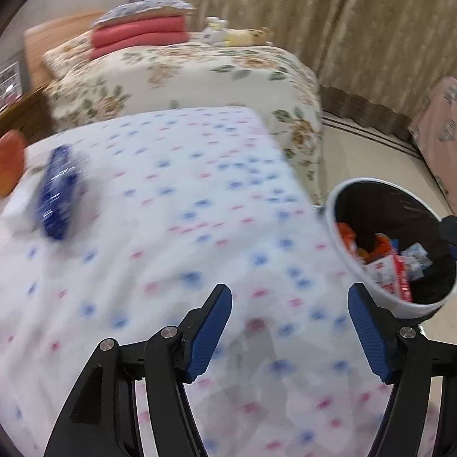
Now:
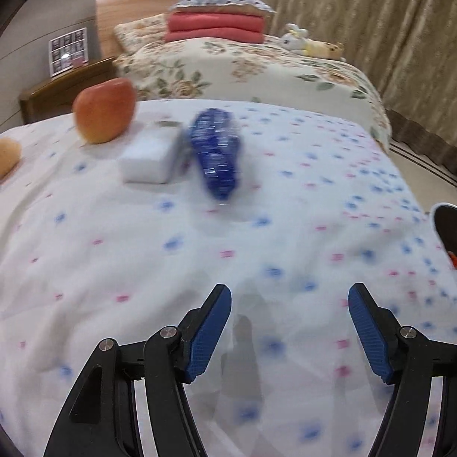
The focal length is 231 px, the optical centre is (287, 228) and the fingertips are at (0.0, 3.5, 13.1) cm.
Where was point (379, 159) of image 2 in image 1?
[255, 145]
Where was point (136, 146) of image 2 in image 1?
[12, 202]
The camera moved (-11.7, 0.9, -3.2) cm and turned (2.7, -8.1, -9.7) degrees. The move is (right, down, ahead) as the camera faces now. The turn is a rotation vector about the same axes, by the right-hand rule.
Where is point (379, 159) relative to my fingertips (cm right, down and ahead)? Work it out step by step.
Match in image 1: (255, 145)
Lens distortion: too large to triangulate
Depth ≈ 30.2 cm
Right of the camera ≈ 13.3 cm
Down from the camera ≈ -9.9 cm
Offset = (right, down, depth) − fingertips = (13.3, -9.9, 30.2) − (0.0, 3.5, 13.1) = (13.3, -13.4, 17.1) cm
Would closing now pinch that exact spot? no
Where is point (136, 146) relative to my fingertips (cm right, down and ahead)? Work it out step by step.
Match in image 1: (12, 202)
Lens distortion: too large to triangulate
Depth ≈ 17.0 cm
Right of the camera ≈ -13.9 cm
Down from the camera ≈ -7.5 cm
Offset = (right, down, depth) − fingertips = (-13.9, -7.5, 17.0) − (0.0, 3.5, 13.1) = (-13.9, -11.0, 3.9) cm
Would closing now pinch that exact spot? no
